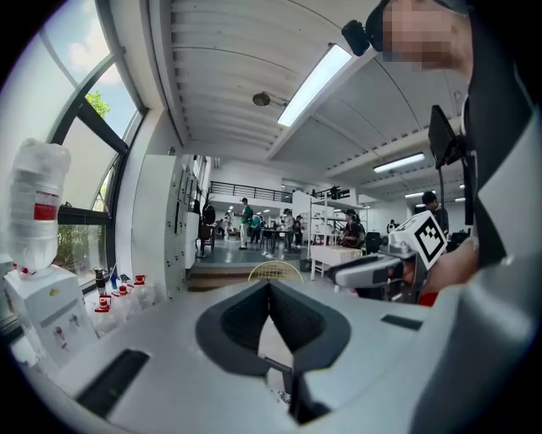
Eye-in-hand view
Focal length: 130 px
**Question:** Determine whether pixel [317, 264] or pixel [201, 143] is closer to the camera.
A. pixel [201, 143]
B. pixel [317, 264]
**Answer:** A. pixel [201, 143]

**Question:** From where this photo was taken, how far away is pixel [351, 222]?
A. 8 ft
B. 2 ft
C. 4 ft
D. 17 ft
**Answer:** A. 8 ft

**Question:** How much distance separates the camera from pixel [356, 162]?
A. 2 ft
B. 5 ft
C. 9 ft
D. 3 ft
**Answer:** C. 9 ft

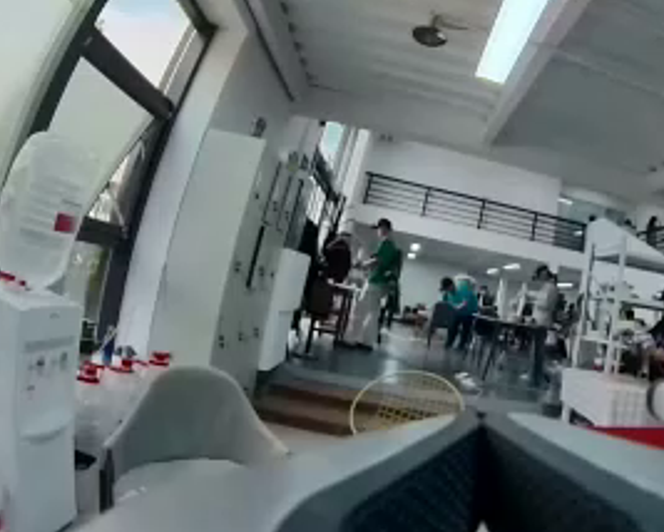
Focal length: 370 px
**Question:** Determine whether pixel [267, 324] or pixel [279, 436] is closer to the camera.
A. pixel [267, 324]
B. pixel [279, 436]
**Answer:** B. pixel [279, 436]

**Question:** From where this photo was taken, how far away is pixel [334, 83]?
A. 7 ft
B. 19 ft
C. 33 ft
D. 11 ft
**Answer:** D. 11 ft

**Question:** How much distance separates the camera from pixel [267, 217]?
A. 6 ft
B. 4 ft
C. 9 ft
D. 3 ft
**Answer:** C. 9 ft

